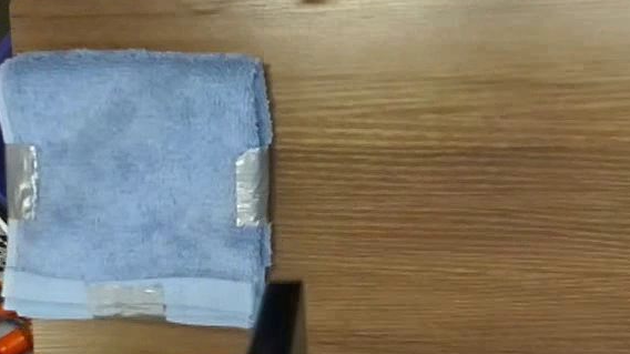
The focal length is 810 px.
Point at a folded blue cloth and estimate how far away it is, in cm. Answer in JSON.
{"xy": [133, 180], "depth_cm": 48.8}
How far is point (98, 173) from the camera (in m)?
0.49
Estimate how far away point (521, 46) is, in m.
0.47
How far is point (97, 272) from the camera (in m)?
0.50
